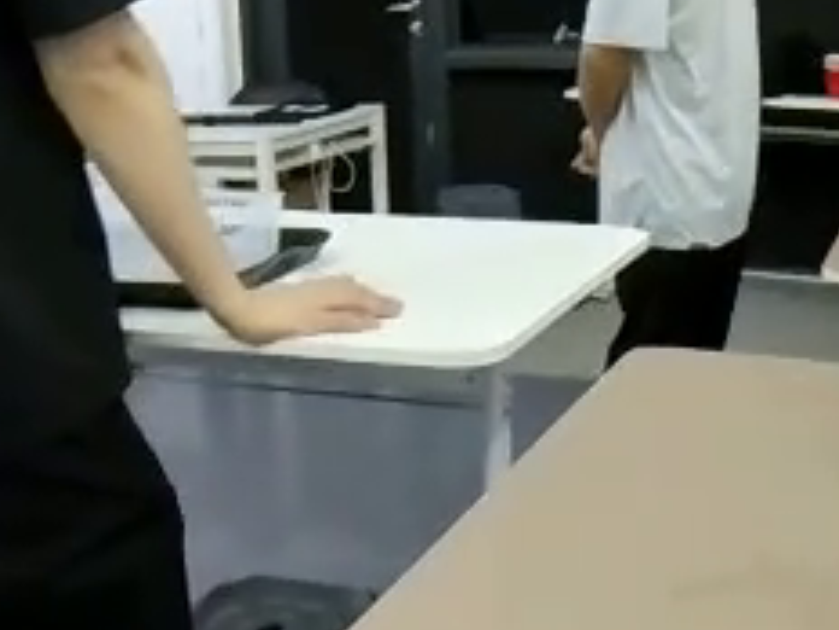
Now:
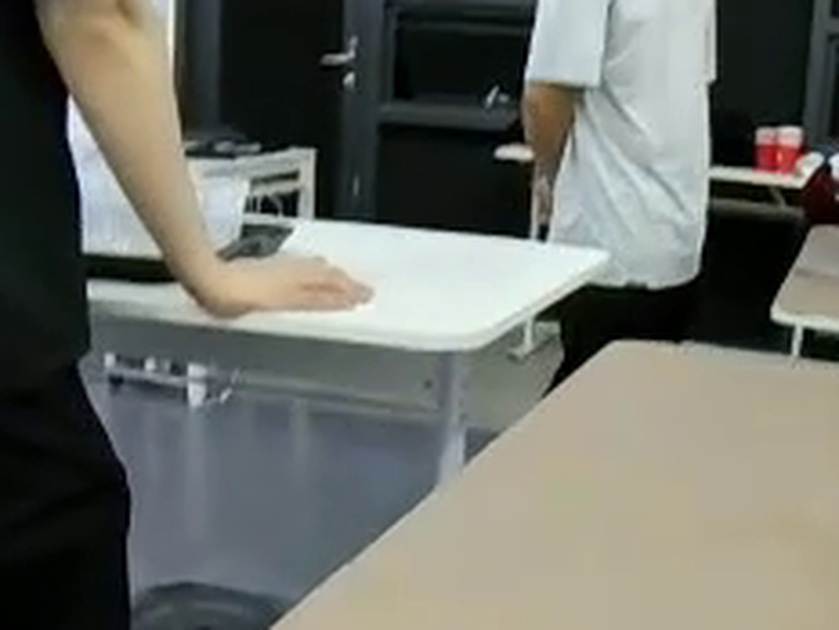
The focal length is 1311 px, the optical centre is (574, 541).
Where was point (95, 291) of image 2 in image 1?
[131, 321]
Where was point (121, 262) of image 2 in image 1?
[155, 289]
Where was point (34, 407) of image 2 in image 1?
[80, 446]
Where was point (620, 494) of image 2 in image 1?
[606, 545]
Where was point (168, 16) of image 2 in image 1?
out of view
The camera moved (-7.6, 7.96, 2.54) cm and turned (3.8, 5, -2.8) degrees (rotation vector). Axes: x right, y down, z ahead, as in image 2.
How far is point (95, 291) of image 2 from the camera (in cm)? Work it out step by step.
In image 1: (131, 321)
Lens distortion: too large to triangulate
Depth by eye: about 122.2 cm
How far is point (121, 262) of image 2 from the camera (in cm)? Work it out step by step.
In image 1: (155, 289)
Lens distortion: too large to triangulate
Depth by eye: about 125.5 cm
